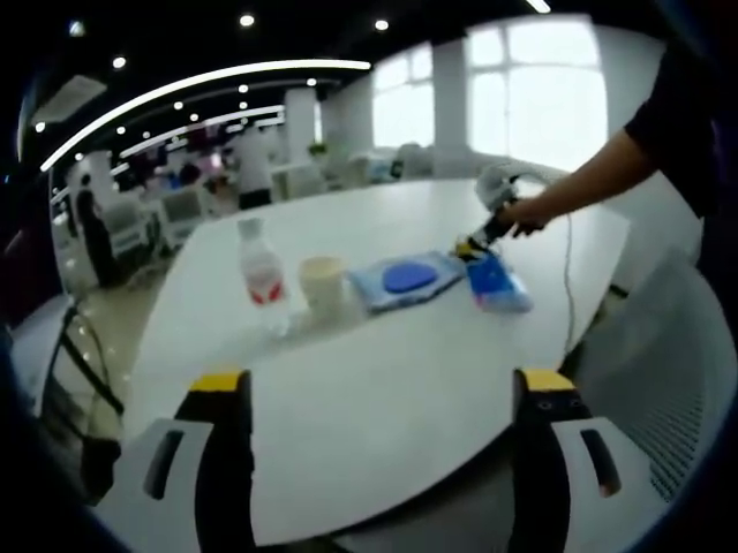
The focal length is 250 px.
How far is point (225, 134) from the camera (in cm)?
240.3
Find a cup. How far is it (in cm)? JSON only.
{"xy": [321, 273], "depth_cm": 33.7}
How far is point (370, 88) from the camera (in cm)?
406.7
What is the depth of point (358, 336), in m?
0.334
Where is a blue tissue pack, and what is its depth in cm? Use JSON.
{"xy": [370, 279], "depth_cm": 44.1}
